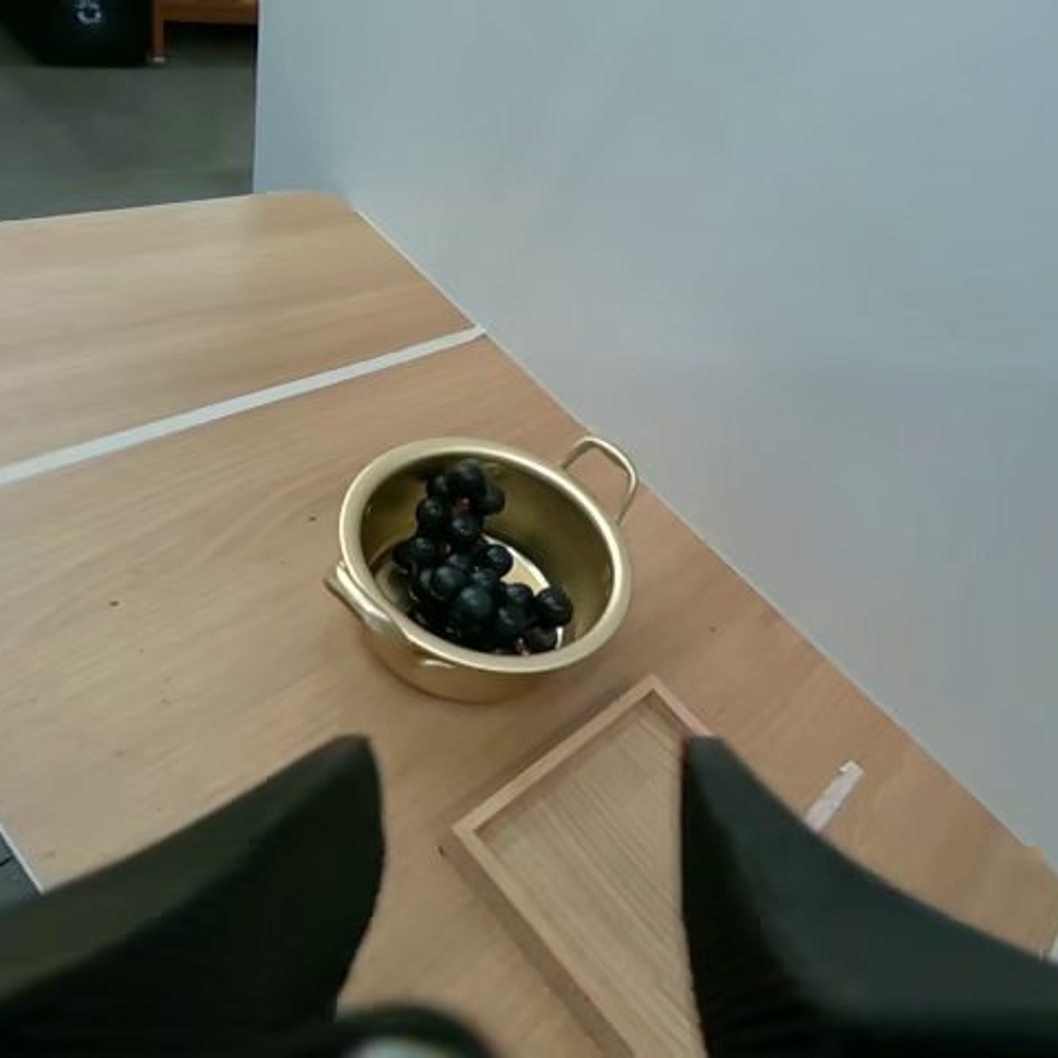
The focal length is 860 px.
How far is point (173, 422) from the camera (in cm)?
53.8
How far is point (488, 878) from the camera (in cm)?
40.5
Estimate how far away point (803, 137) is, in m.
0.485
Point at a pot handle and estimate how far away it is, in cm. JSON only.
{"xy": [616, 457], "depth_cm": 53.4}
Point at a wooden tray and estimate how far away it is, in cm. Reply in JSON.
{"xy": [567, 849], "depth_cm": 44.1}
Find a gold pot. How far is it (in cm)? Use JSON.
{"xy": [563, 538], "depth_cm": 54.5}
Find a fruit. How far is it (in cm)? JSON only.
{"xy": [554, 607], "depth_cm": 47.9}
